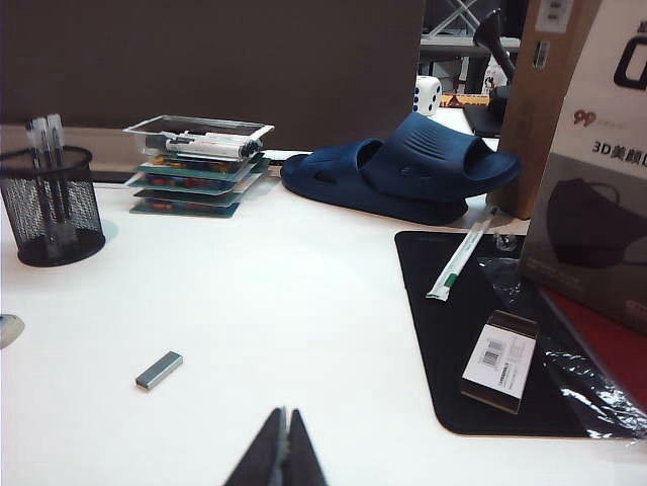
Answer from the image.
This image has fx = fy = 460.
Question: How far off are the gripper fingertips from the cardboard box at column 596, row 152? Round it.
Answer: 36 centimeters in a straight line.

